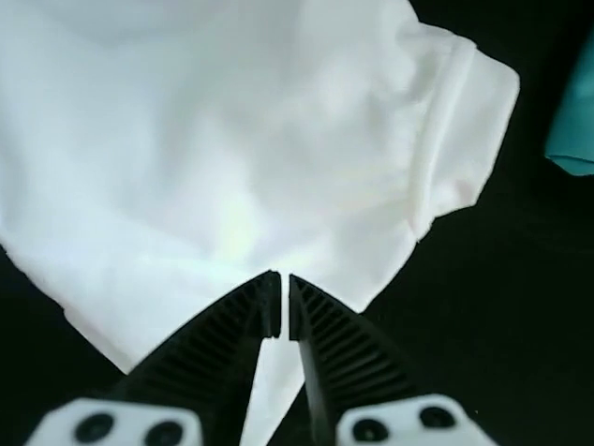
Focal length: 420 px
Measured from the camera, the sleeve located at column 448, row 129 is 18.9 centimetres away.
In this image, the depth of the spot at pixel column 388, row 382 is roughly 8.7 centimetres.
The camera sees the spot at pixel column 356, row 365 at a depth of 9.2 centimetres.
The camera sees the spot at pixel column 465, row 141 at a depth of 19.0 centimetres.
